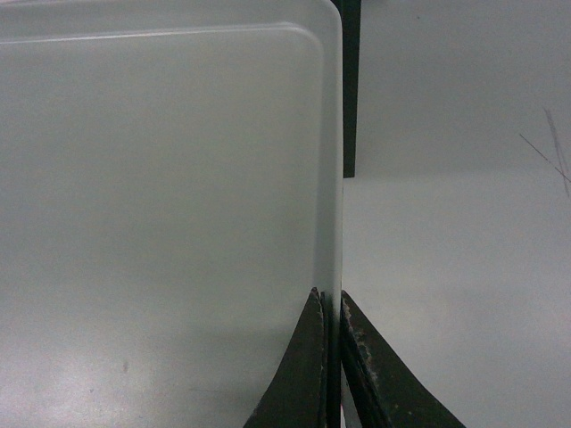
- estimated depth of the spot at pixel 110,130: 15.0 centimetres
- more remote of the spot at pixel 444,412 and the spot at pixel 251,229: the spot at pixel 251,229
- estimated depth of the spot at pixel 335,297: 9.1 centimetres
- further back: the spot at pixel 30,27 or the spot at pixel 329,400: the spot at pixel 30,27
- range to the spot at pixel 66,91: 16.4 centimetres
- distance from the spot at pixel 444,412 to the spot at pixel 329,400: 3.0 centimetres
